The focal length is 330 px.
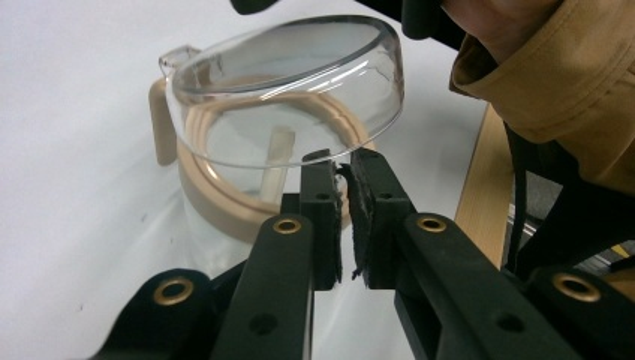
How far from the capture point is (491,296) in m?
0.05

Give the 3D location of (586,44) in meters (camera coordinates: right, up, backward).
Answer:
(0.150, 0.076, -0.180)

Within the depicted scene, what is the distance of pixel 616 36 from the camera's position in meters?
0.18

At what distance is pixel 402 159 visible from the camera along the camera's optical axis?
0.929ft

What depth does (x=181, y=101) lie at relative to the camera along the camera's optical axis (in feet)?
0.40

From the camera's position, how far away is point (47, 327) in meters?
0.15

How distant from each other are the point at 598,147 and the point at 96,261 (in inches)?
12.91

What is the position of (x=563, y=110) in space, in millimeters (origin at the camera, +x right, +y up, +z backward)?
(159, 45, -208)

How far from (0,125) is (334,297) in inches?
9.25

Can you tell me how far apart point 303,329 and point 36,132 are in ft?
0.80

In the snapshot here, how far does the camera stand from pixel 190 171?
0.367 ft

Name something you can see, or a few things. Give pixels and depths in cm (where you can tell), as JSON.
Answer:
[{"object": "clear lid", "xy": [300, 90]}, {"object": "beige clasp", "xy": [158, 119], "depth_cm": 15.8}]

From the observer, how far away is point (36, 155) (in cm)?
19.8

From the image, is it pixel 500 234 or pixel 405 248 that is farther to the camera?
pixel 500 234

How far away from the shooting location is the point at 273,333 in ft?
0.16

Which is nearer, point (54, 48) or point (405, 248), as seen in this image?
point (405, 248)

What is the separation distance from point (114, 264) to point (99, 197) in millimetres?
46
